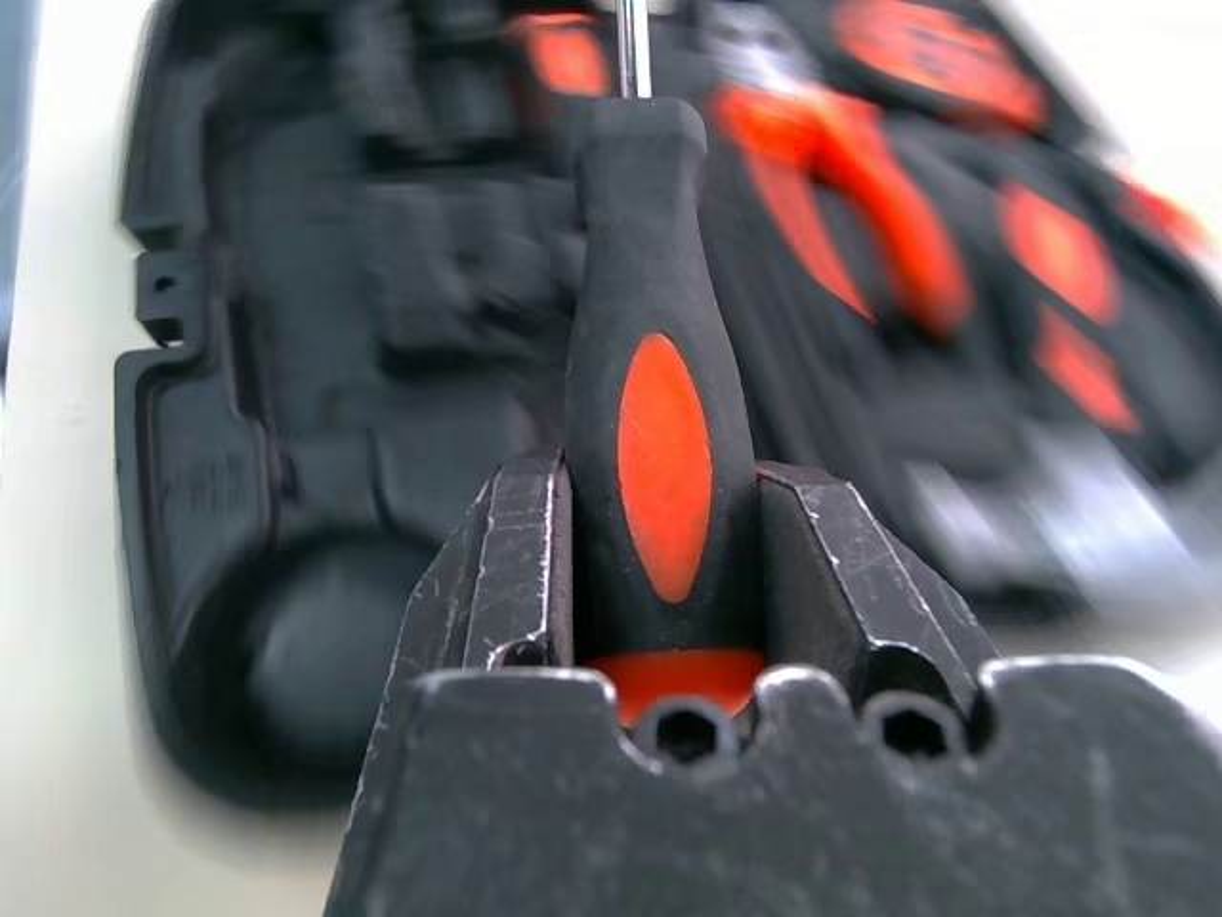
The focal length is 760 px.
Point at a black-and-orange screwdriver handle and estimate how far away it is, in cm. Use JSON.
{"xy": [659, 459], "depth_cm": 8.7}
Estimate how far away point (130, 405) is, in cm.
15.4
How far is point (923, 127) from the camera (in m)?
0.243
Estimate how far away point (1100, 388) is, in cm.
19.8
